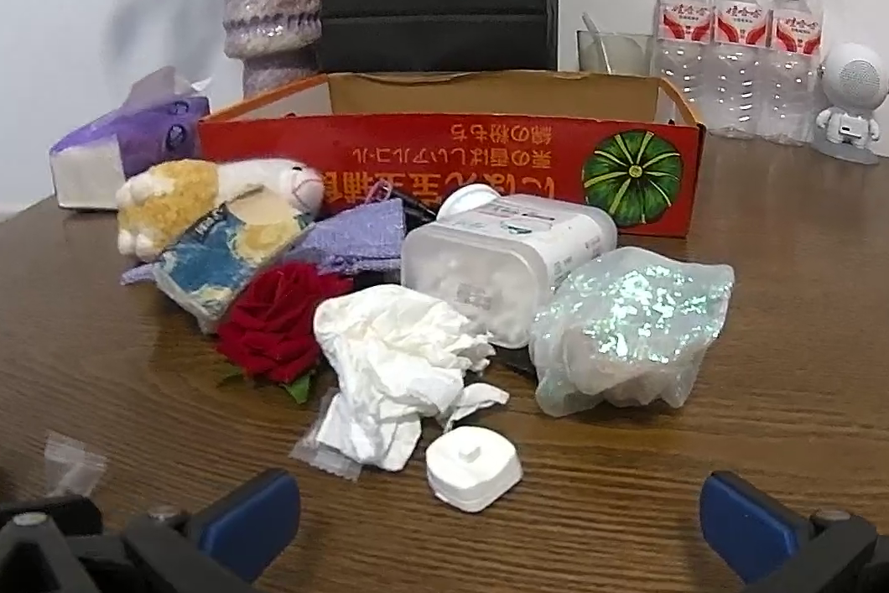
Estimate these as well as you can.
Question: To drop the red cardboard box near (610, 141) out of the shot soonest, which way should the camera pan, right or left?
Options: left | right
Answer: left

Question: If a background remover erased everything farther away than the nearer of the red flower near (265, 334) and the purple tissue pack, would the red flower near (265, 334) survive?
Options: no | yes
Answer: yes

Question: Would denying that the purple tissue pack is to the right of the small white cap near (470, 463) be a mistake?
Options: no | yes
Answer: no

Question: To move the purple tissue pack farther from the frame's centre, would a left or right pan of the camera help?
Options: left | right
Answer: right

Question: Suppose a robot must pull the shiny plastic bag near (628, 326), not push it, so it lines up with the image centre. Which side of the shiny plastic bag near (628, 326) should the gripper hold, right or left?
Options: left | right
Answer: left

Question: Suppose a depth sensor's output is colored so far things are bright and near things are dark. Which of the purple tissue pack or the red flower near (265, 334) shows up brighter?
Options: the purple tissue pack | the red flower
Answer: the purple tissue pack

